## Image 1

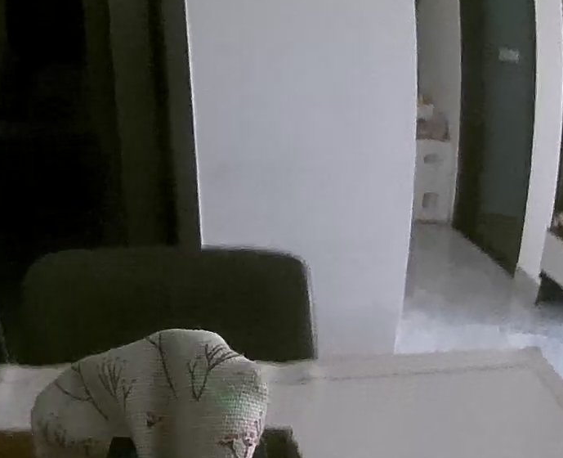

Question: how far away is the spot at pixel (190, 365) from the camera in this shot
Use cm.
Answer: 11

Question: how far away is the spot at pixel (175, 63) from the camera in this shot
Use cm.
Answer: 122

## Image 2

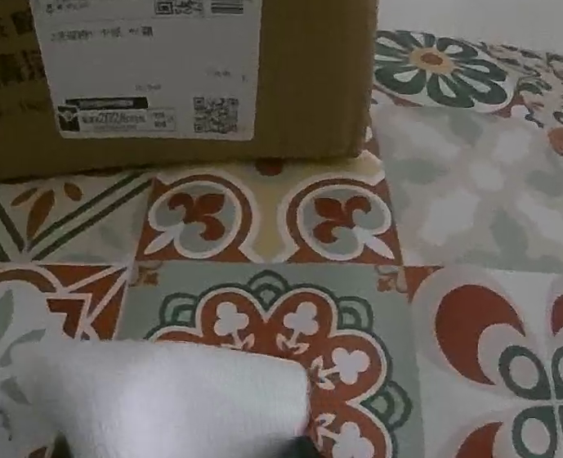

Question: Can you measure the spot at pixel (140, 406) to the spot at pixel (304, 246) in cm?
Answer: 9

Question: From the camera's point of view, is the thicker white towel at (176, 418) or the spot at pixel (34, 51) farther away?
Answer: spot at pixel (34, 51)

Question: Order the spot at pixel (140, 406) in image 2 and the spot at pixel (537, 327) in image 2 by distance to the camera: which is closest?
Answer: spot at pixel (140, 406) in image 2

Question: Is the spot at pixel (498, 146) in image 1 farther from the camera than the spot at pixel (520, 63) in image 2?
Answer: yep

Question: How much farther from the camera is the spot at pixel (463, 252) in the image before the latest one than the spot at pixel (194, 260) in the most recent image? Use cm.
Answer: 293

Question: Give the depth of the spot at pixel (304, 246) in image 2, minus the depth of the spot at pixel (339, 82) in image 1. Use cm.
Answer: -111

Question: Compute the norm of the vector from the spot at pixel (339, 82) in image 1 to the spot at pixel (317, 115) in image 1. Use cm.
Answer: 11

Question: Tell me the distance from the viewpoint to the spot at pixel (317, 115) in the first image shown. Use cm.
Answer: 131

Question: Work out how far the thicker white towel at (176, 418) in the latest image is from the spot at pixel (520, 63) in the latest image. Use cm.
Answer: 29

